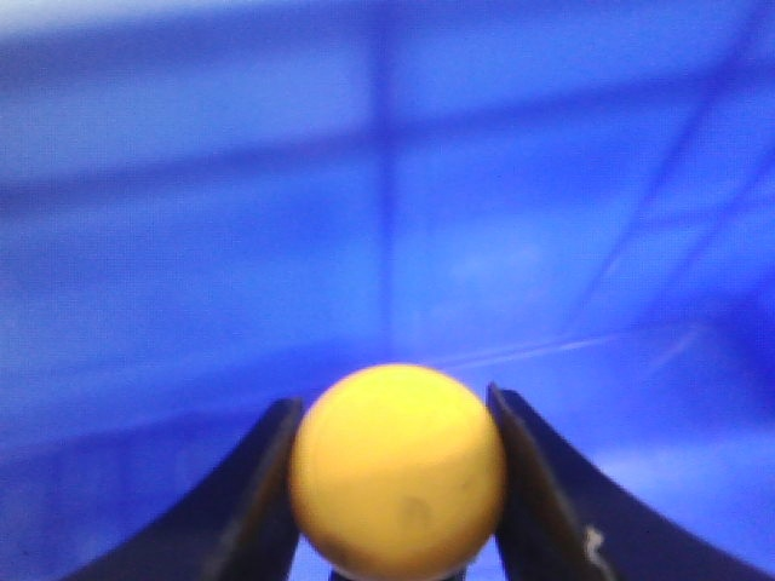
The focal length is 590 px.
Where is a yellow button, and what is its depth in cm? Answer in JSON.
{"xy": [400, 462], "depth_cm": 9.7}
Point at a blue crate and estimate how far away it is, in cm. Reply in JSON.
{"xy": [264, 199], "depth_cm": 11.7}
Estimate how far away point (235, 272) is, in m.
0.136
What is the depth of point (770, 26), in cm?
10.9
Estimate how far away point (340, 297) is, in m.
0.156
